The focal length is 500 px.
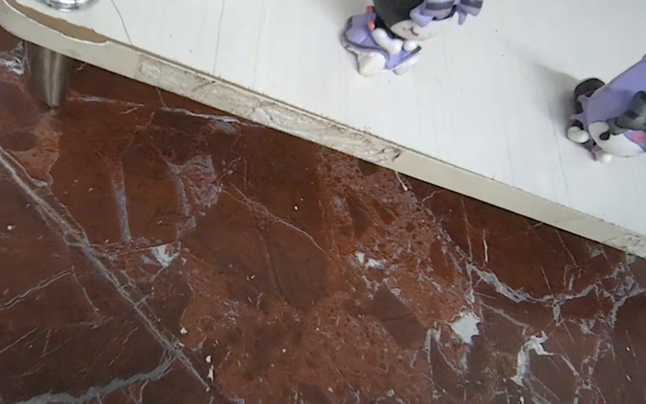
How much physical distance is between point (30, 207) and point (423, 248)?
211mm

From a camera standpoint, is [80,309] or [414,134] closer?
[80,309]

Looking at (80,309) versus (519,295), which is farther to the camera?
(519,295)

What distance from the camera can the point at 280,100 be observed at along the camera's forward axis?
0.199 meters

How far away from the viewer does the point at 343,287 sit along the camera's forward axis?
264 millimetres

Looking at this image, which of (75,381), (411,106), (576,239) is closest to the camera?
(75,381)

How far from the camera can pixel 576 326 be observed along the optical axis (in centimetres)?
34.8

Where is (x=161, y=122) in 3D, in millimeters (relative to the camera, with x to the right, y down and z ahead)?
(-81, -37, 241)

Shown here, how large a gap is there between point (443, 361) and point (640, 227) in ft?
0.385

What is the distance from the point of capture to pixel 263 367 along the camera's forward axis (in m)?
0.224

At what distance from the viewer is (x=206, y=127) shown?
0.254m

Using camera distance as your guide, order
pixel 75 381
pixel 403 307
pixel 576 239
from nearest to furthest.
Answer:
pixel 75 381 → pixel 403 307 → pixel 576 239

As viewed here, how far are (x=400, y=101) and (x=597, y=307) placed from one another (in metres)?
0.216

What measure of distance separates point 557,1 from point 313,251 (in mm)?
223

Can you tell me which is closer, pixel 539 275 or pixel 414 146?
pixel 414 146

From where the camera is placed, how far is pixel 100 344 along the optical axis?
18.8cm

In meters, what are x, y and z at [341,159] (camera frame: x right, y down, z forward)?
(0.008, -0.023, 0.296)

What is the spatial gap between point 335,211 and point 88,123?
5.33 inches

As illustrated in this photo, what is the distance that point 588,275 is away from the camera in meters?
0.375

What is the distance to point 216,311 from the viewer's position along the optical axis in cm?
22.1

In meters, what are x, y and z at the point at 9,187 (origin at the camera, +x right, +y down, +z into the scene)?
(-0.132, -0.006, 0.189)

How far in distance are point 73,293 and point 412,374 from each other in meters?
0.170

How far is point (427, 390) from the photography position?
0.268 metres
